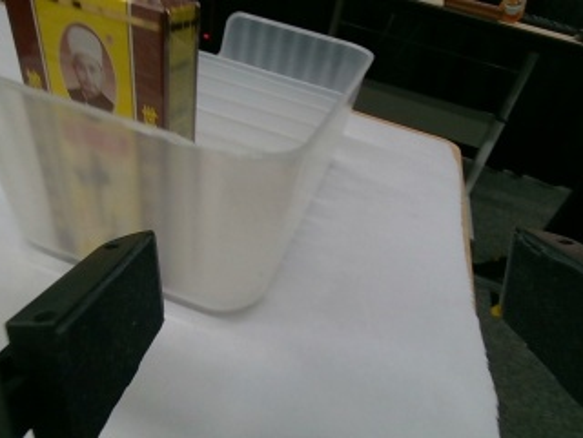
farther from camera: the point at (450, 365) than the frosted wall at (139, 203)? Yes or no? yes
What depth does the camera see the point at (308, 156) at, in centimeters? Measured from the camera, the point at (308, 156) is 14.9 cm away.
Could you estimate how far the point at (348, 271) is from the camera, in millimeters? The distance between the lens and the point at (348, 271) is 239 mm.
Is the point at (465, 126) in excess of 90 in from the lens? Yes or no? no
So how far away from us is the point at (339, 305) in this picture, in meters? The range from the camera to the point at (339, 305) is 0.215 m.
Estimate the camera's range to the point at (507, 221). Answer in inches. The depth of the point at (507, 221) is 65.6 in.
